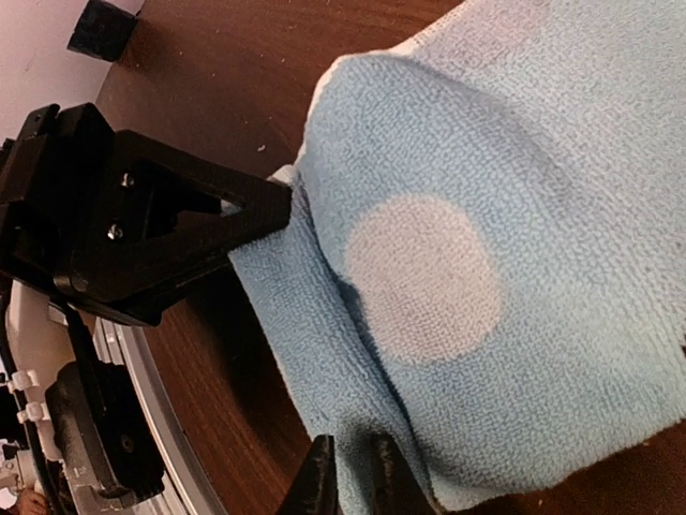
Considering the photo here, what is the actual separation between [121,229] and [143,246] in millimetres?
13

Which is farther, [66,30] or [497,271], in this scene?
[66,30]

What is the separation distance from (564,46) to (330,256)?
0.098 m

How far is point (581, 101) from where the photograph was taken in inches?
3.08

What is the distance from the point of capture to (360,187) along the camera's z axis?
4.24 inches

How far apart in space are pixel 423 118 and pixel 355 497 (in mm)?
114

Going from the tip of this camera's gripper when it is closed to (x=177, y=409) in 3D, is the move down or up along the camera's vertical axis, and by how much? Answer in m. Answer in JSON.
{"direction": "down", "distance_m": 0.036}

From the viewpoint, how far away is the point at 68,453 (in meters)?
0.080

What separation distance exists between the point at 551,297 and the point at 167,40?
37.4cm

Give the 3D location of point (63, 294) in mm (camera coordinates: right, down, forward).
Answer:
(-108, 15, 109)

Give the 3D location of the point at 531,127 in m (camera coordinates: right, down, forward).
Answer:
(0.050, -0.035, 0.087)

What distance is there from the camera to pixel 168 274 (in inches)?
4.46

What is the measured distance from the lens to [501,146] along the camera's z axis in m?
0.086

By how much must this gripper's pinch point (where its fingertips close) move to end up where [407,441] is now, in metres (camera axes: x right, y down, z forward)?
(0.015, -0.001, 0.002)

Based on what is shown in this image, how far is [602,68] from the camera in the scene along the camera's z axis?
0.242 feet

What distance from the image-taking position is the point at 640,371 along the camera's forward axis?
63 mm

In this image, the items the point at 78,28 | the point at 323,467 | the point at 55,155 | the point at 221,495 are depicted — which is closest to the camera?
the point at 323,467

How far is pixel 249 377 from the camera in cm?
14.9

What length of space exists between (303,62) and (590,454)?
0.181m

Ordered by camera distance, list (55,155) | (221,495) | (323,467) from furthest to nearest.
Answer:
1. (221,495)
2. (55,155)
3. (323,467)

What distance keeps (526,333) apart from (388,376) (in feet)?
0.138

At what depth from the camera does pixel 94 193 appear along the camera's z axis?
107mm

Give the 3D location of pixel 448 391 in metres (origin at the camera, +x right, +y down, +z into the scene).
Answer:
(0.027, 0.037, 0.092)

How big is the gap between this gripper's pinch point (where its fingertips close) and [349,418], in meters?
0.010

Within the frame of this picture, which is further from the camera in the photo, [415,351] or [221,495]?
[221,495]

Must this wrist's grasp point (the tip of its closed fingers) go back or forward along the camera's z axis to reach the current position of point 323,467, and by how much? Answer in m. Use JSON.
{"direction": "back", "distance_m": 0.018}
